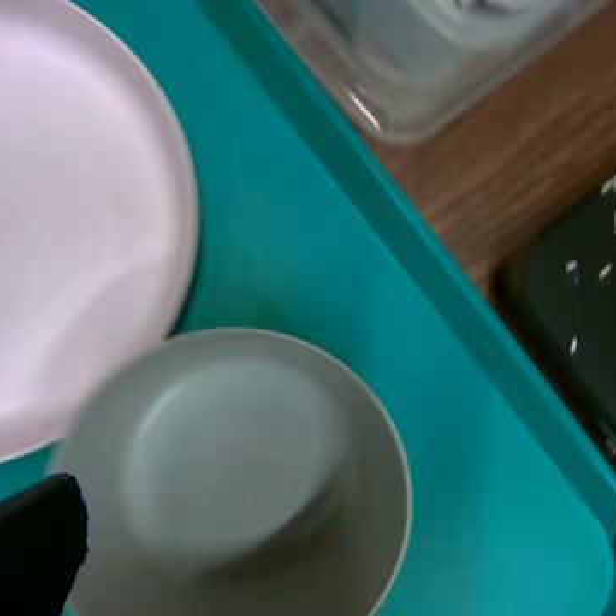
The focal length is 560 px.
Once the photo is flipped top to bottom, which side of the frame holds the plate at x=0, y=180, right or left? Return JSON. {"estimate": "left"}
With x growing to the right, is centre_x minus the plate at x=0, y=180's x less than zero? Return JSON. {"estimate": "no"}
